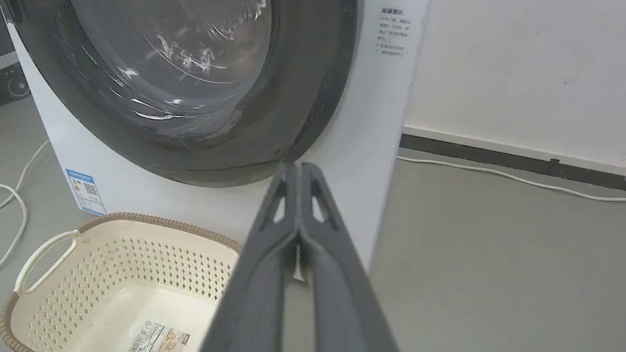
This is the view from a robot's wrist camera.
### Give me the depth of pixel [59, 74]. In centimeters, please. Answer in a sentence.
From where the picture was taken, pixel [59, 74] is about 49.8 cm away.

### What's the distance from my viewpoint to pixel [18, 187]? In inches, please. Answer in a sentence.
The distance from the camera to pixel [18, 187] is 33.3 in.

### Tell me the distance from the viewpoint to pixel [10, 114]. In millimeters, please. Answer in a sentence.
Measured from the camera, pixel [10, 114] is 1133 mm away.

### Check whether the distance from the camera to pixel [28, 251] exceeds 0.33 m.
yes

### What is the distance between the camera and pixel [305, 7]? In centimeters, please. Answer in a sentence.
The camera sees pixel [305, 7] at a depth of 33.6 cm.

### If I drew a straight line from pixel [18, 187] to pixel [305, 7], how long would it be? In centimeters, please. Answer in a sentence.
The distance of pixel [18, 187] from pixel [305, 7] is about 90.4 cm.

